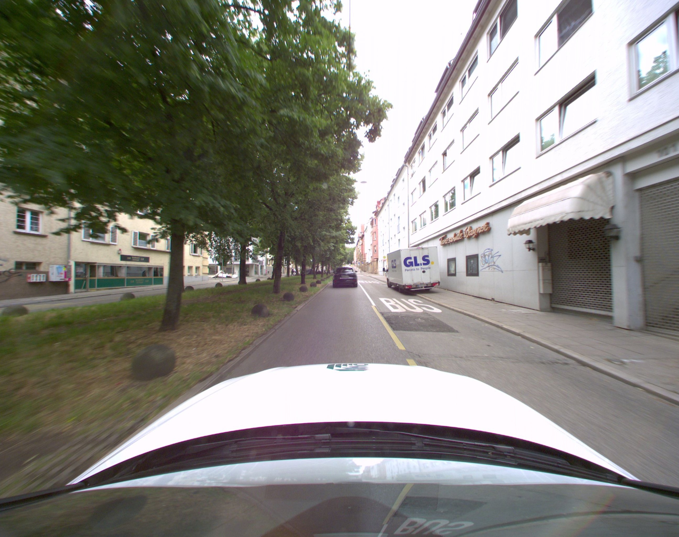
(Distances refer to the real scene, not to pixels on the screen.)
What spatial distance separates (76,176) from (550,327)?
8.95 meters

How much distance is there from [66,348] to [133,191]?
2.82 metres

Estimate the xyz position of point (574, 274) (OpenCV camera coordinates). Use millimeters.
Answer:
(7749, 248, 8561)

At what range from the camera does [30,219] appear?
49.0 ft

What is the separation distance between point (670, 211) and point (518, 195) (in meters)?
3.85

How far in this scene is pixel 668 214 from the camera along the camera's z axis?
586cm

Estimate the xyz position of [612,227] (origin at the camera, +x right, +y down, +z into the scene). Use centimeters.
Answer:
(631, -91, 598)

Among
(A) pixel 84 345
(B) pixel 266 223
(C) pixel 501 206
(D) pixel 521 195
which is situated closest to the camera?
(A) pixel 84 345

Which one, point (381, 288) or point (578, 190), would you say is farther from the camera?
point (381, 288)

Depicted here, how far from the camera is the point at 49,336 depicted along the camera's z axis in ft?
15.2

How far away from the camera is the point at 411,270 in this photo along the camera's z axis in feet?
49.1

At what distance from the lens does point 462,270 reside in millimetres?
14189

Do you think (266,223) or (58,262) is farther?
(58,262)

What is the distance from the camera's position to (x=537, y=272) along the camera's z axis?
8622 mm

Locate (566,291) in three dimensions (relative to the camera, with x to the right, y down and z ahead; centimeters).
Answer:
(745, 80, 851)

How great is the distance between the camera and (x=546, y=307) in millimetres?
8511

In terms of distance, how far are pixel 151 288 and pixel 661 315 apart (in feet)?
98.3

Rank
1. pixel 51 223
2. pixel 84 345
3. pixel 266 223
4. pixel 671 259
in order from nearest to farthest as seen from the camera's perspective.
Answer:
pixel 84 345 < pixel 671 259 < pixel 266 223 < pixel 51 223

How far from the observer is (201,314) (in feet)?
22.0

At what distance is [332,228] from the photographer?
74.7 feet

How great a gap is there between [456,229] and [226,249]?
13951mm

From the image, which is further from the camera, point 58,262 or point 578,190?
point 58,262

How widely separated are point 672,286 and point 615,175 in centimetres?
285
